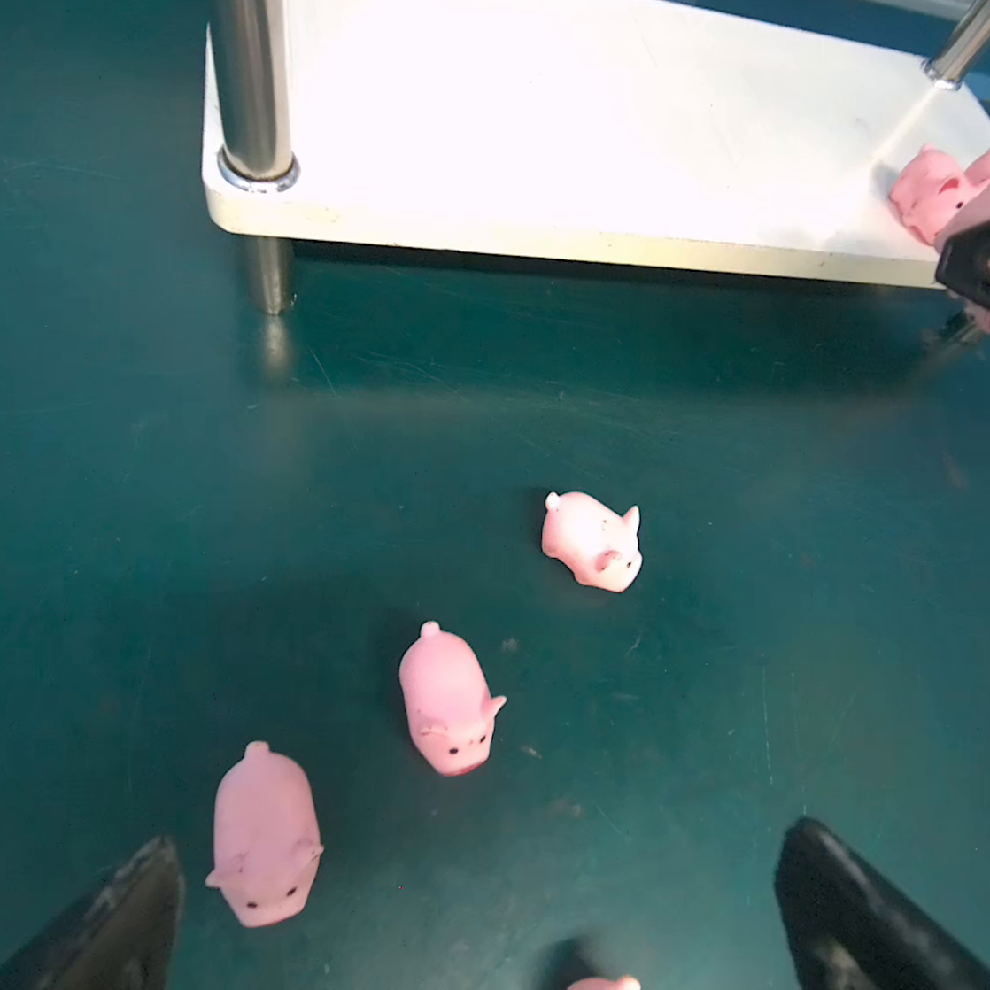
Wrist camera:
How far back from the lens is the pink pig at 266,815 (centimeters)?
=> around 18.2 cm
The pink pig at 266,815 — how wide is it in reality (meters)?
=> around 0.032 m
